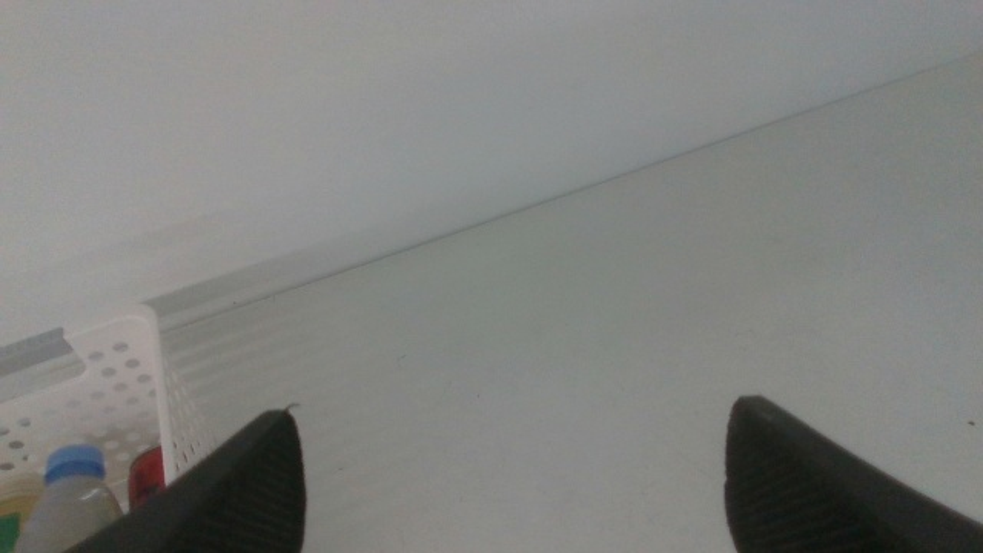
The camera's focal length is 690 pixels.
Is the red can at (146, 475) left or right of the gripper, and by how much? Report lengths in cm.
23.9 centimetres to the left
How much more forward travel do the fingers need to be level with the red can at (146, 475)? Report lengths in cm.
29.6 centimetres
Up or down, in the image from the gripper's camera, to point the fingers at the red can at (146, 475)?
Down
